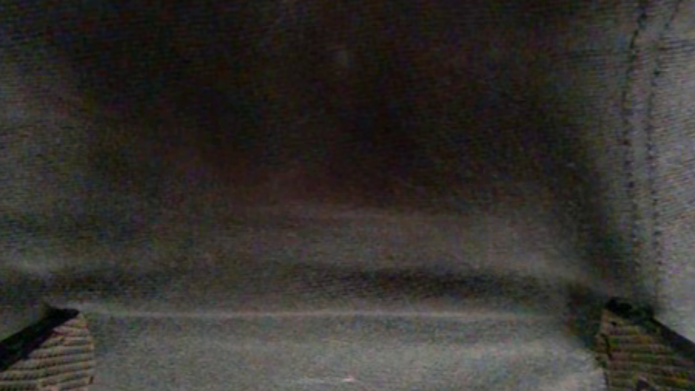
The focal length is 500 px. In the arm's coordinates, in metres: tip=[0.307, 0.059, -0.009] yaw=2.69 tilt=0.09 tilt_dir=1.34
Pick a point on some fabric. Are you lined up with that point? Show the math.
Fabric: pixel (323, 124)
Spot straight below the gripper: (329, 333)
Error right in the image ≈ -0.001 m
Error up in the image ≈ 0.045 m
Image right, in the arm's axes = (cos(yaw), sin(yaw)) = (cos(2.69), sin(2.69)) = (-0.900, 0.436)
Image up, in the arm's axes = (-sin(yaw), cos(yaw)) = (-0.436, -0.900)
Move = error right · image right + error up · image up = -0.001 · (-0.900, 0.436) + 0.045 · (-0.436, -0.900) = (-0.019, -0.041) m
New position = tip + move = (0.307, 0.059) + (-0.019, -0.041) = (0.288, 0.018) m
Length of the move = √((-0.019)² + (-0.041)²) = 0.045 m
Lined up (within 0.02 m)? 0.045 ≥ 0.02, so no
